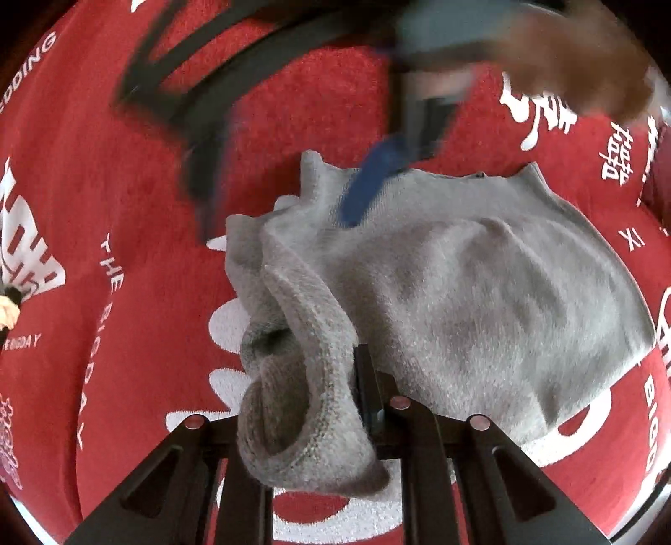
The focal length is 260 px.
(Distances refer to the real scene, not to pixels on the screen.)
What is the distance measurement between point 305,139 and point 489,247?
20.0cm

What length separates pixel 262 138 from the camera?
222 millimetres

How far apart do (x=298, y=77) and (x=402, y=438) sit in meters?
0.270

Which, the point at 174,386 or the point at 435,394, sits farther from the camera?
the point at 174,386

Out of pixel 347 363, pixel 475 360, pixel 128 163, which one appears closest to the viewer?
pixel 347 363

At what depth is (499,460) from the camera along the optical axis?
0.052 metres

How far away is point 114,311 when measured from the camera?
247 mm

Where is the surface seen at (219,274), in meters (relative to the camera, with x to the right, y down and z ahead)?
(-0.123, -0.011, 0.253)

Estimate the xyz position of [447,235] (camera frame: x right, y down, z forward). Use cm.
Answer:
(9.2, -4.1, 19.7)

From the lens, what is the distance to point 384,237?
208mm

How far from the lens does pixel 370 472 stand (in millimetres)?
70

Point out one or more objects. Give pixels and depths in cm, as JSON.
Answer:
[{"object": "small grey knitted garment", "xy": [461, 294], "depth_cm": 16.7}, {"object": "red cloth", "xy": [139, 252], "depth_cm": 27.4}]

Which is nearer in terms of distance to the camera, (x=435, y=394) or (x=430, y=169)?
(x=435, y=394)

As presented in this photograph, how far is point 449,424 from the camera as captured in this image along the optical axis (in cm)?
7.2

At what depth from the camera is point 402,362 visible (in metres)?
0.132

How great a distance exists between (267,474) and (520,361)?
0.160 meters

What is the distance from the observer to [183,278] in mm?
256

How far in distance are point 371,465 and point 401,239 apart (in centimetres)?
16.8
